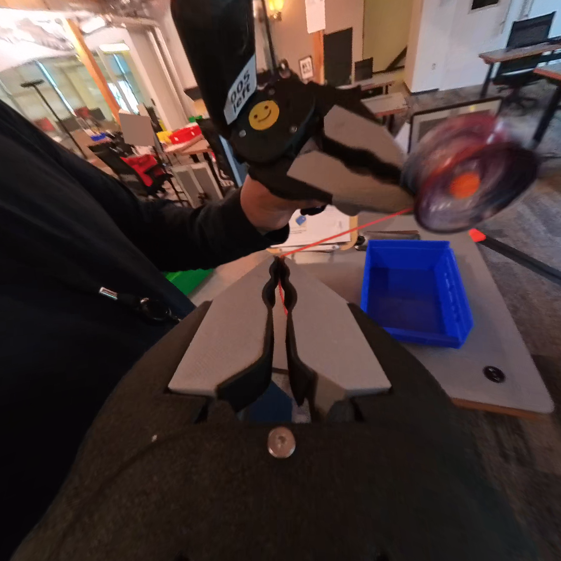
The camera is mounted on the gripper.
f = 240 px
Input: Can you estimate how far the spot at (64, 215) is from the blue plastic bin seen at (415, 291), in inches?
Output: 29.5in
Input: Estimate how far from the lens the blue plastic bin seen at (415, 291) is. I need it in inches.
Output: 26.5in
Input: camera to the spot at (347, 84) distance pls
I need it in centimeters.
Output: 248.2cm
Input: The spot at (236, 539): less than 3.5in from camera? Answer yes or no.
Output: Yes
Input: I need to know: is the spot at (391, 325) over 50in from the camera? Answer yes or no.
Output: No
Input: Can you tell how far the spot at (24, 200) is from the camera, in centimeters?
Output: 19.9cm
